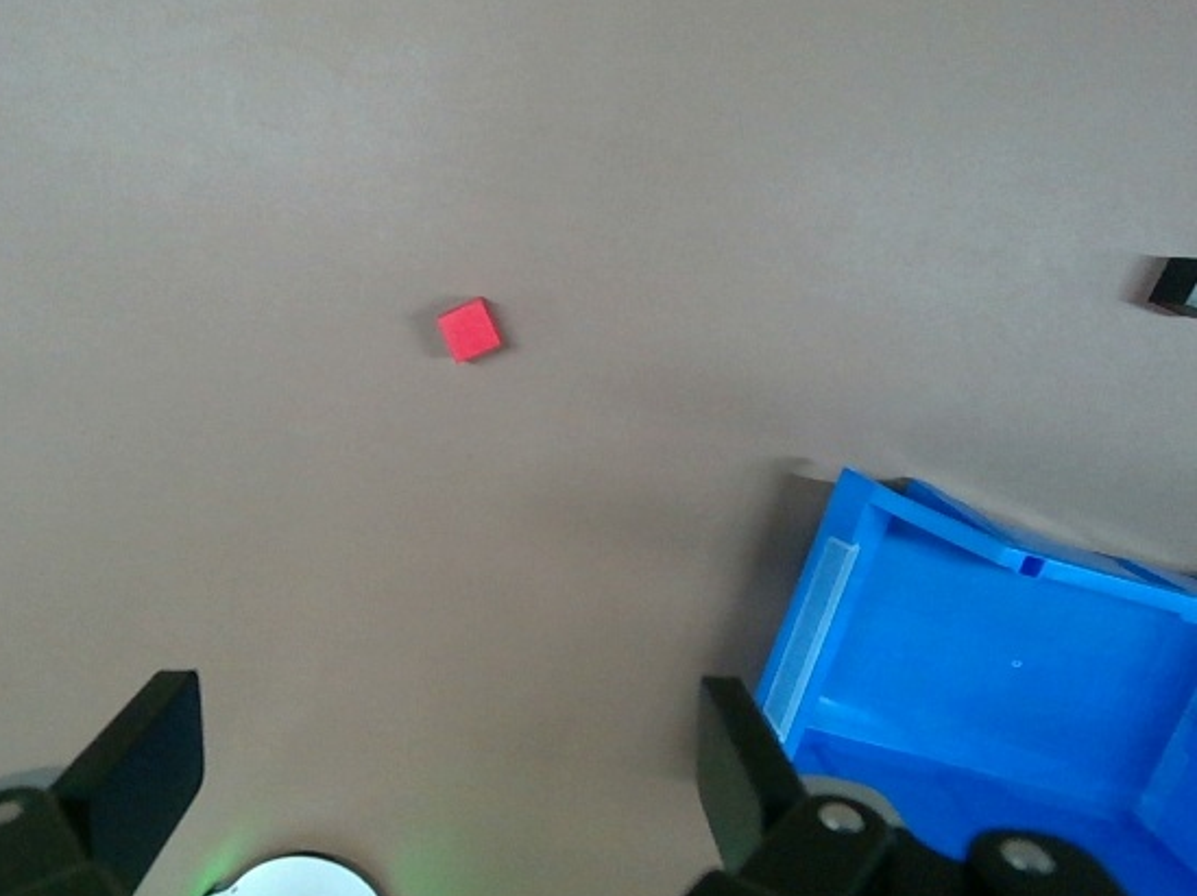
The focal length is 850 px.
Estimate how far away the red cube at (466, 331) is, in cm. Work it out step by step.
Physical size ≈ 3.9 cm
Edge pixels: (445, 343), (494, 318)
Apparent size = √((494 - 445)² + (343 - 318)²) = 55 px
Depth = focal length · physical size / apparent size = 850 · 3.9 / 55 = 60.3 cm
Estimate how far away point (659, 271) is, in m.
0.614
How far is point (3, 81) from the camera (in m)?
0.600
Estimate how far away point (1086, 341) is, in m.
0.616
